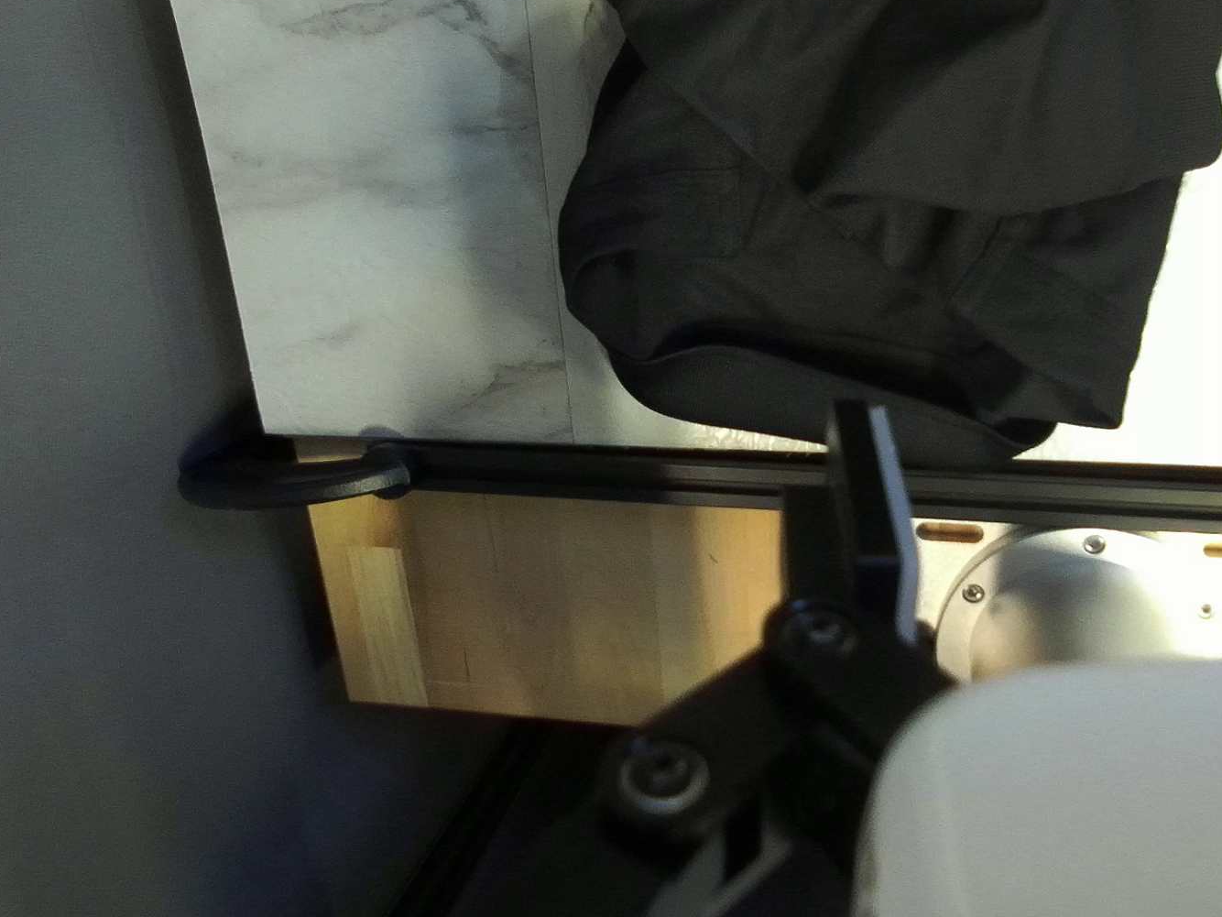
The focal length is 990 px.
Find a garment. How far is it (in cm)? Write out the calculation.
Pixel: (909, 114)
Edges: (567, 197), (1175, 197)
Span in the image = 1175 - 567 = 608 px
Real span ≈ 21.5 cm
Depth = focal length · real span / span in the image = 990 · 21.5 / 608 = 35.0 cm
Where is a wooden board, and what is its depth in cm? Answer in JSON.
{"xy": [524, 605], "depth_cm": 50.6}
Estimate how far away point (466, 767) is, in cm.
76.3
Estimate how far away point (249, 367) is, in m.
0.478
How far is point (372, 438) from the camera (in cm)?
47.5
